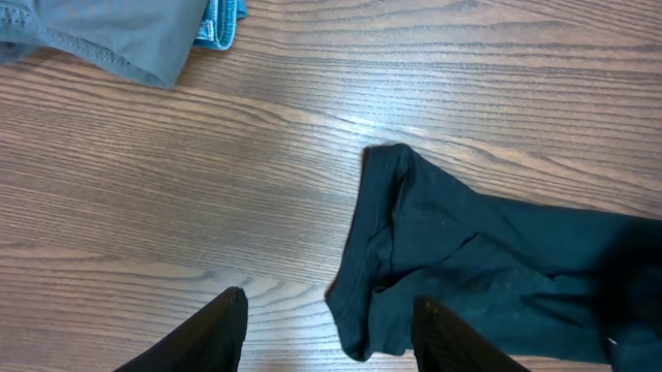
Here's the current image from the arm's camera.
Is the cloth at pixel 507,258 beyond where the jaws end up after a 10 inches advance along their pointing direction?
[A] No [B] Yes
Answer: A
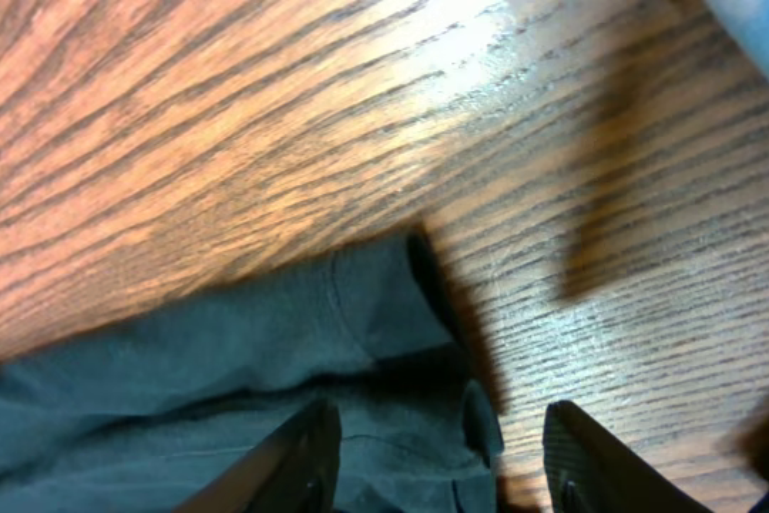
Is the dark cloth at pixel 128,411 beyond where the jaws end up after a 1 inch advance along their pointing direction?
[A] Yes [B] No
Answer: A
